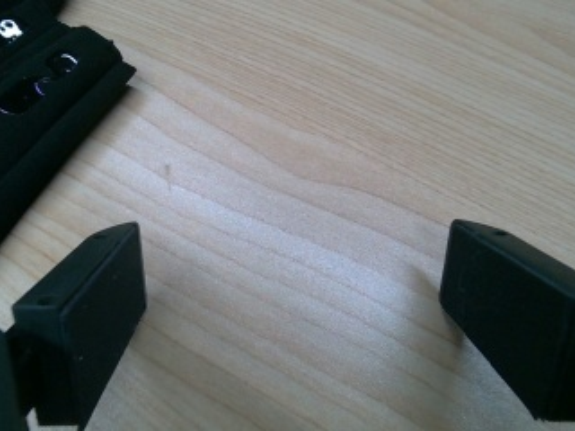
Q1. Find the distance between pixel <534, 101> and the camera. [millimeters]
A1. 145

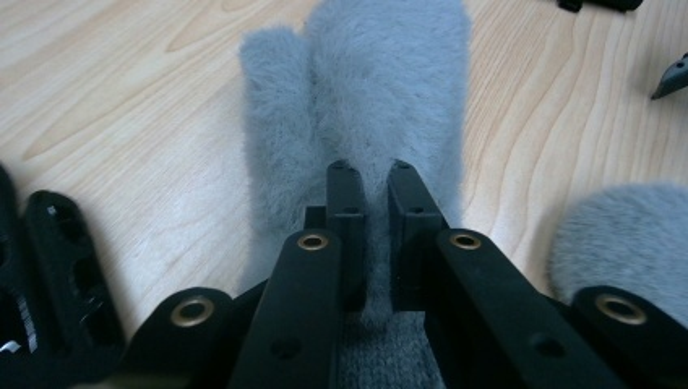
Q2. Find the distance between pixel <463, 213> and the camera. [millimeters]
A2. 160

